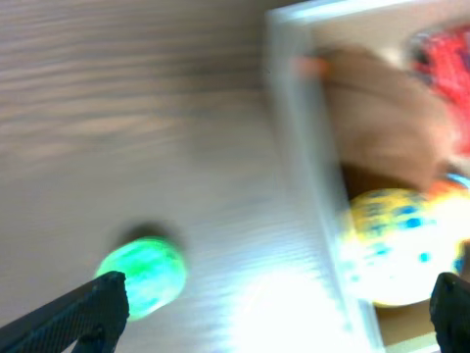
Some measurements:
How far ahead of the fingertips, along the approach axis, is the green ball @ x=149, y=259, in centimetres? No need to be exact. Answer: 11 cm
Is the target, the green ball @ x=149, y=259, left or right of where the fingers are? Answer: left
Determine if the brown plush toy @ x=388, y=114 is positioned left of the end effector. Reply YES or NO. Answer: NO
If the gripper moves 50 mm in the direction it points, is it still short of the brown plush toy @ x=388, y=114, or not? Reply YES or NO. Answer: YES
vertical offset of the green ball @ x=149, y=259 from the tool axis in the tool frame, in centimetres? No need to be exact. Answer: 8 cm down
